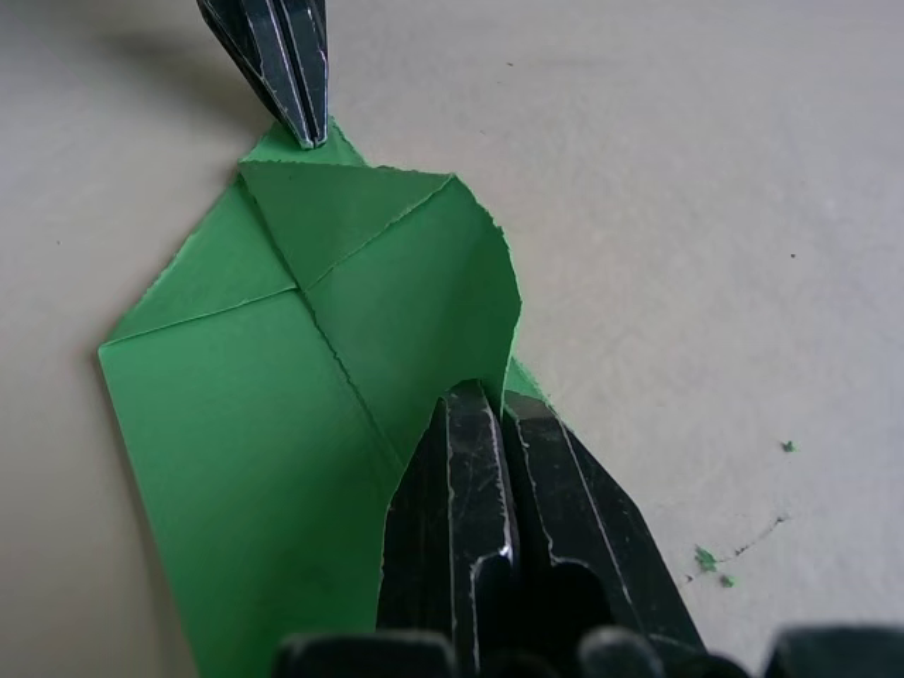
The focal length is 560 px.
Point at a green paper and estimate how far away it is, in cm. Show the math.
Location: (277, 373)
Endpoints: (169, 582), (455, 178)
Apparent size = sqrt((455 - 169)**2 + (582 - 178)**2) = 495 px
Real size ~ 9.2 cm
Distance from the camera = focal length * real size / apparent size = 560 * 9.2 / 495 = 10.4 cm
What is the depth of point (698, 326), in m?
0.118
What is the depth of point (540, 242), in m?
0.127
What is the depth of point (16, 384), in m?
0.104
